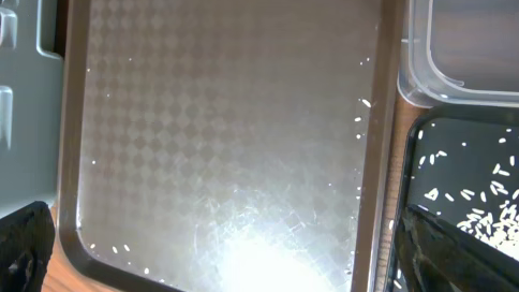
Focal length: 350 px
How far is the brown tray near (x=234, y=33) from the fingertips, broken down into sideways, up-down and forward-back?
Shift 11 millimeters right, 6 millimeters up and 220 millimeters forward.
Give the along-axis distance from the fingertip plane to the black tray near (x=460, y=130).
130 millimeters or so.
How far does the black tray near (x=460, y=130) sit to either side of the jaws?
From here, 158 millimeters right.
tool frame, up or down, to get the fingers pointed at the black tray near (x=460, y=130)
In gripper coordinates, the vertical direction toward the black tray near (x=460, y=130) is down.
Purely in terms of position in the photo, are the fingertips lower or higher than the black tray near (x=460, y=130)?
The fingertips are lower in the photo.
